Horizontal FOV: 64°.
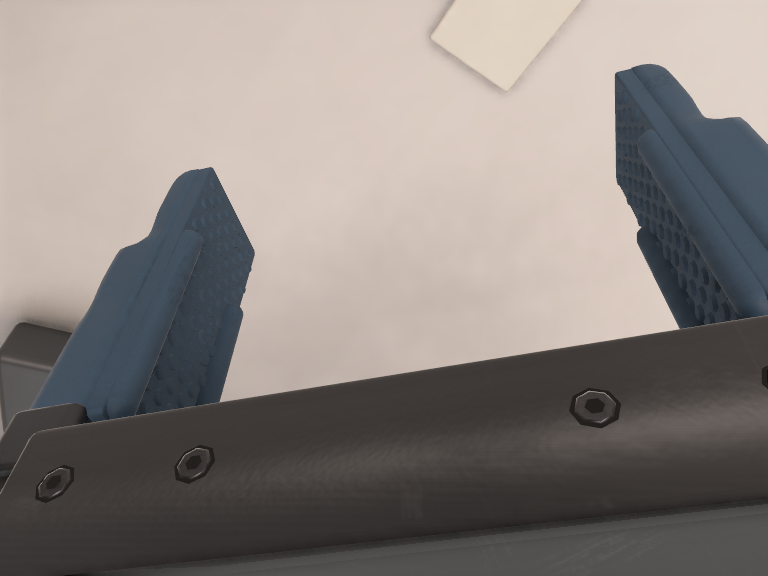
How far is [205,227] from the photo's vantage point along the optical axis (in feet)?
0.460

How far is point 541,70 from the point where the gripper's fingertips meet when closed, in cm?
12.6

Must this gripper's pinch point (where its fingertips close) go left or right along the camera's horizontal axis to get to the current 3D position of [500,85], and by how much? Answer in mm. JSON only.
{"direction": "right", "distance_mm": 40}

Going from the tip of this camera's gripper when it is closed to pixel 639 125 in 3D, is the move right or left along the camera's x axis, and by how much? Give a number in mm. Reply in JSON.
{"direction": "right", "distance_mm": 43}

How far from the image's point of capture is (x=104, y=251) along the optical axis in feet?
1.013

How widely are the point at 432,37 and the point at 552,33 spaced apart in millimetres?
46

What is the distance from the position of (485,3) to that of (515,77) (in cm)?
3.2

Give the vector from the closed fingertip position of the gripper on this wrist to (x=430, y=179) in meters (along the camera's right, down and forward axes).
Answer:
(0.014, -0.021, 0.130)

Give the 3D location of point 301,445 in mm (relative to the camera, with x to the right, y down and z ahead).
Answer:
(-9, 17, 66)

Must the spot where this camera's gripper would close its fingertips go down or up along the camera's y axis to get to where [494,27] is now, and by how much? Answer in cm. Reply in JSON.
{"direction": "up", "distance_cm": 7.1}

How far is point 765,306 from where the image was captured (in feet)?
0.257

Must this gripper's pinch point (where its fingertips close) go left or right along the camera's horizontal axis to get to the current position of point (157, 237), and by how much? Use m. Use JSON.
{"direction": "left", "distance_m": 0.055}

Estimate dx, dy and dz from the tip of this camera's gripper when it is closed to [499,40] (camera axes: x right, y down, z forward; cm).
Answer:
(3.7, -6.7, 8.6)

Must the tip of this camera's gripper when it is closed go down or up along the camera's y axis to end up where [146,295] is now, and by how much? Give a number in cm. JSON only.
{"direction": "down", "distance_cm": 3.0}

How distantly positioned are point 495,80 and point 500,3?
2.9cm

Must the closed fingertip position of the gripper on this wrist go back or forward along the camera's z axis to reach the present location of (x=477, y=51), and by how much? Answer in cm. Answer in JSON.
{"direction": "forward", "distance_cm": 8.9}

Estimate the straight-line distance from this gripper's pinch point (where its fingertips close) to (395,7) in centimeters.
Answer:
11.3

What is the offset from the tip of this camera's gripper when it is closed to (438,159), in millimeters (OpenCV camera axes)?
(17, -29, 123)

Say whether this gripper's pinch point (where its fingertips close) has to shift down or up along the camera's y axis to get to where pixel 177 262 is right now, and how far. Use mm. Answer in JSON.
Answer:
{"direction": "down", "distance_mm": 24}

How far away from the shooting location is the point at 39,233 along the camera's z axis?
30.2 cm
